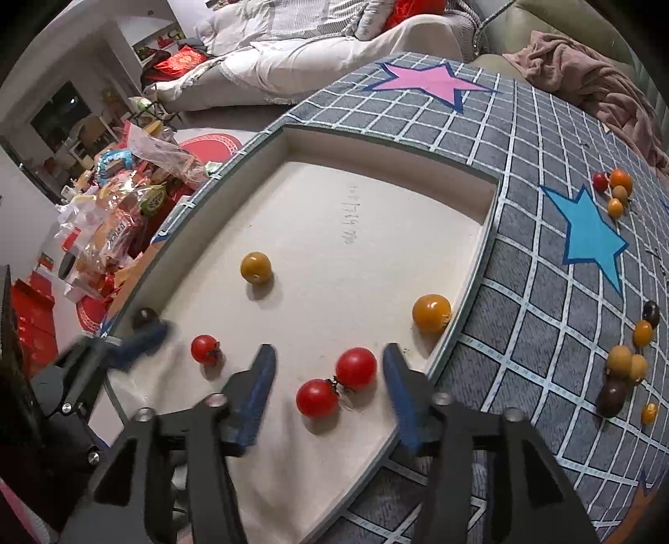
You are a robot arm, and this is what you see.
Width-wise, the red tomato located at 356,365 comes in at 20 millimeters.
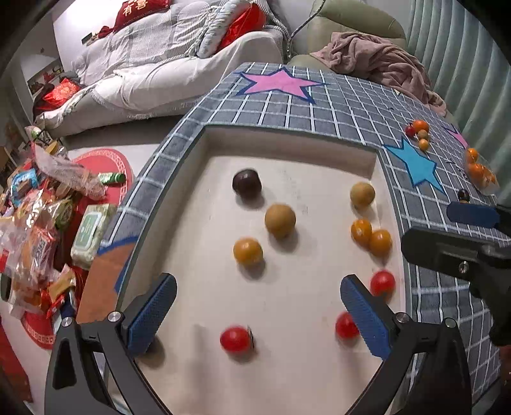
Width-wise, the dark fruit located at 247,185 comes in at 25 millimeters.
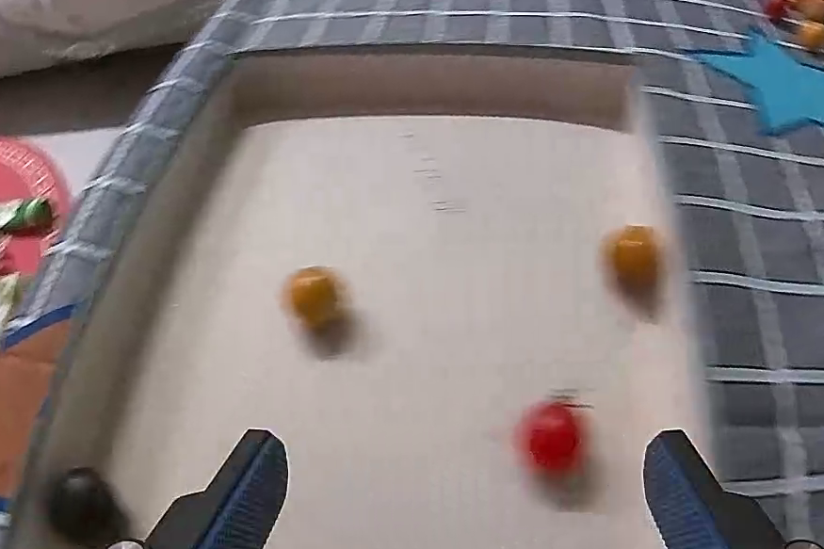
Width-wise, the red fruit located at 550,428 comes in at 18 millimeters.
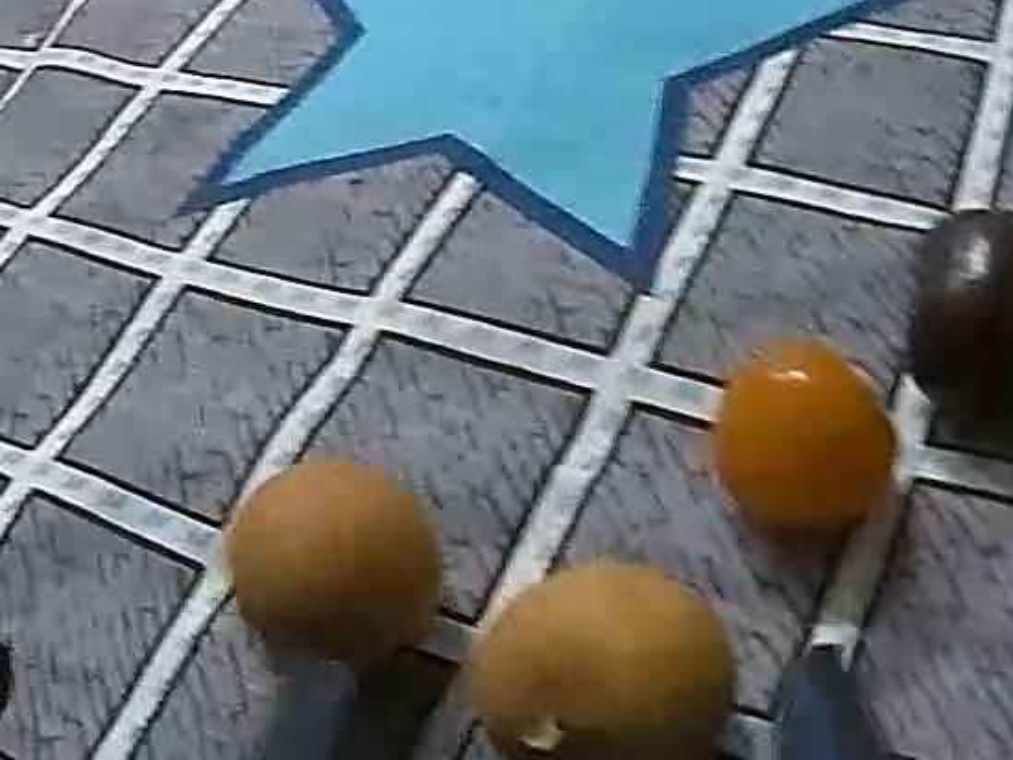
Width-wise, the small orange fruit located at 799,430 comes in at 21 millimeters.
